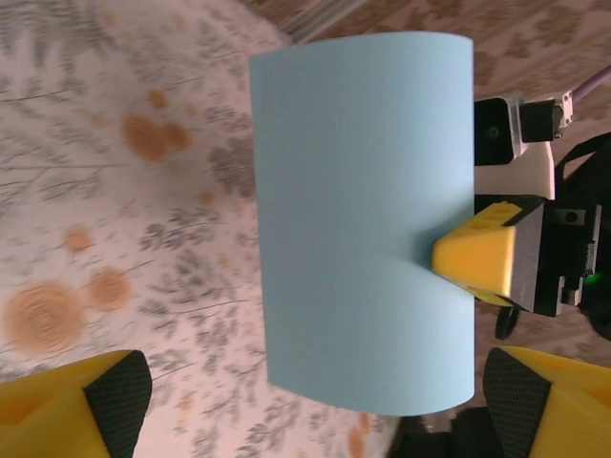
Operator: how long is the plain blue paper actually, not in the image
Robot: 181 mm
Operator: What distance separates the plain blue paper from the camera?
Robot: 172 mm
Operator: Does the plain blue paper measure wider than 50 mm across?
Robot: yep
